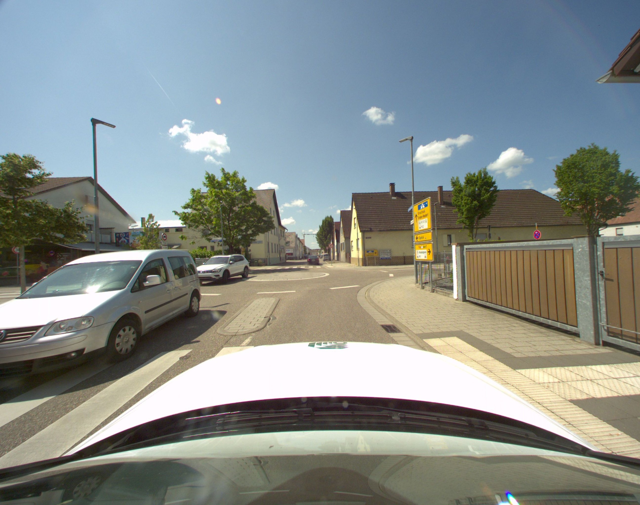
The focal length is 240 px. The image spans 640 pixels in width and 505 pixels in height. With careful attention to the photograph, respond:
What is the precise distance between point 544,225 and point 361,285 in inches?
1134

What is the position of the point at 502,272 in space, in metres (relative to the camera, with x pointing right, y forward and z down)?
(4.03, 5.41, 0.48)

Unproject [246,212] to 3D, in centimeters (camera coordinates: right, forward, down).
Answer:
(-753, 2321, -369)

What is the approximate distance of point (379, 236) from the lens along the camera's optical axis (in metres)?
26.2

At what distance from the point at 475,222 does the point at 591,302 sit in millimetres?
23543

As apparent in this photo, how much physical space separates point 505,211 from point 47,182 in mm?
37126

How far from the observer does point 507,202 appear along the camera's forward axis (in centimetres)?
2947

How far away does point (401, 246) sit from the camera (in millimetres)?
26409

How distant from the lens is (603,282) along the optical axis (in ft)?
11.6

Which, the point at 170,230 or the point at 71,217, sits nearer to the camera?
the point at 71,217

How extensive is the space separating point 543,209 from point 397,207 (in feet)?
57.5

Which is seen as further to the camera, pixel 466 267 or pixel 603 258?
pixel 466 267

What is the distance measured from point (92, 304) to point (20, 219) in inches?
298

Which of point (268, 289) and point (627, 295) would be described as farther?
point (268, 289)

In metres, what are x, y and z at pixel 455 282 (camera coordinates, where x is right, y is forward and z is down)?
(3.93, 7.20, 0.92)

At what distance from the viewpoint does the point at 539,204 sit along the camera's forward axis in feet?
96.3

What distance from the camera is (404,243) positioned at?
2643 centimetres

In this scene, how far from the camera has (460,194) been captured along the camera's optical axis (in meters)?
24.6

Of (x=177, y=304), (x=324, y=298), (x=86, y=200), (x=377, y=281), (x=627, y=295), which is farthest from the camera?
(x=86, y=200)

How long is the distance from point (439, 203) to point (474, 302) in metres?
25.5

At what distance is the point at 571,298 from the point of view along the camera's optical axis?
396 cm

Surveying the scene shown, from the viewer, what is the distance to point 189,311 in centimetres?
639

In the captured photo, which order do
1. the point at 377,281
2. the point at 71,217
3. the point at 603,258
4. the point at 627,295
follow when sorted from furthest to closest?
the point at 377,281 > the point at 71,217 > the point at 603,258 > the point at 627,295
